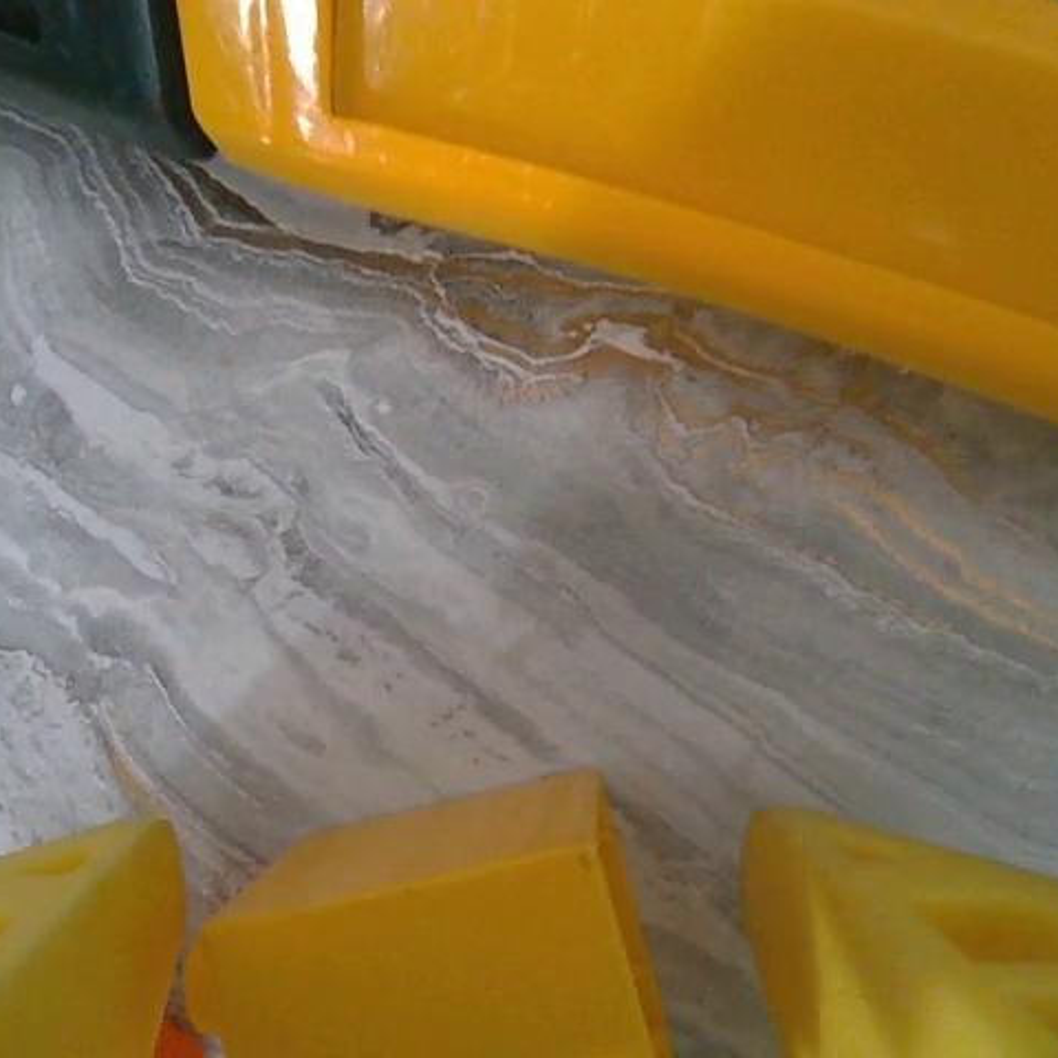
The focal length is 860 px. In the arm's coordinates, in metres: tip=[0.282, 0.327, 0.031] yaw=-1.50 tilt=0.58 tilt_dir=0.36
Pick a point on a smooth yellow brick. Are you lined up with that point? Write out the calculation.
Smooth yellow brick: at (428, 926)
Where the gripper would land: (462, 855)
Gap right in the image: about 0.000 m
Gap up in the image: about -0.002 m
Image right, in the arm's axes = (cos(yaw), sin(yaw)) = (cos(-1.50), sin(-1.50)) = (0.071, -0.997)
Image up, in the arm's axes = (-sin(yaw), cos(yaw)) = (0.997, 0.071)
Move = gap right * image right + gap up * image up = 0.000 * (0.071, -0.997) + (-0.002) * (0.997, 0.071) = (-0.002, 0.000) m
Target = tip + move = (0.282, 0.327) + (-0.002, 0.000) = (0.280, 0.327) m
Length of the move = sqrt((-0.002)^2 + 0.000^2) = 0.002 m
Lined up (within 0.02 m)? 0.002 < 0.02, so yes
